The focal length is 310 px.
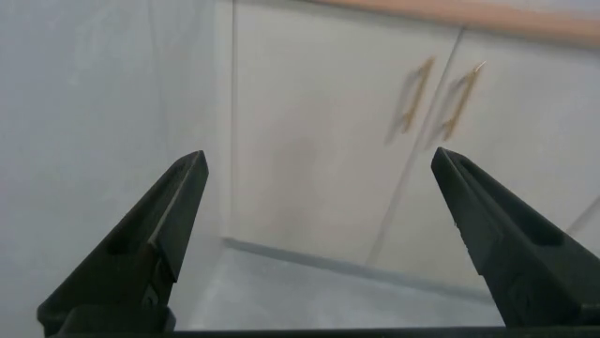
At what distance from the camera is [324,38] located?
21.13 inches

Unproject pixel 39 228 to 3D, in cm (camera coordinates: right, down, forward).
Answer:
(-24.4, 5.4, 28.6)

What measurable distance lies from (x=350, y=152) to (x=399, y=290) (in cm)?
54.1

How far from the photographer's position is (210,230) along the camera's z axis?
2.533 feet

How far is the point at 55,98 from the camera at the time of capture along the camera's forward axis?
276 mm

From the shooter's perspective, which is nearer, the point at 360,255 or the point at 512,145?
the point at 512,145

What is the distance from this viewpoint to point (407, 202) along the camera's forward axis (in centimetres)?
71.8

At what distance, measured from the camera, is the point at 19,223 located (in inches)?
10.45

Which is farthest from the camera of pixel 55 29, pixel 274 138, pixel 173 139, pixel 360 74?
pixel 274 138

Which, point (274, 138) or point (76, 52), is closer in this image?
point (76, 52)

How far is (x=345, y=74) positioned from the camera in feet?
1.86

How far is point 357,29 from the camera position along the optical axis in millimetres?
521

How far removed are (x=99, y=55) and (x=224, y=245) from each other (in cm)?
69.5

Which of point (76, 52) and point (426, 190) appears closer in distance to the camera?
point (76, 52)

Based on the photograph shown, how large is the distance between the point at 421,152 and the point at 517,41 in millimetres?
249

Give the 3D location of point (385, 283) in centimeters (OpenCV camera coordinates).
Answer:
(28.2, 35.0, 95.4)

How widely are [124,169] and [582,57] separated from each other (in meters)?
0.73

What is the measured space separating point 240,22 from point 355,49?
0.695ft

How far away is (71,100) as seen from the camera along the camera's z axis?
0.961 feet

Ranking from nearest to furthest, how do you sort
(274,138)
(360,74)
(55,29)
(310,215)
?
(55,29), (360,74), (274,138), (310,215)

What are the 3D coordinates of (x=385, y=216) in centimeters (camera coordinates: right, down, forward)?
(22.1, 10.9, 75.3)

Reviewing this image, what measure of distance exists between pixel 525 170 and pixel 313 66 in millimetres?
493

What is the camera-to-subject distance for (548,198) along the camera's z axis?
65.7 centimetres
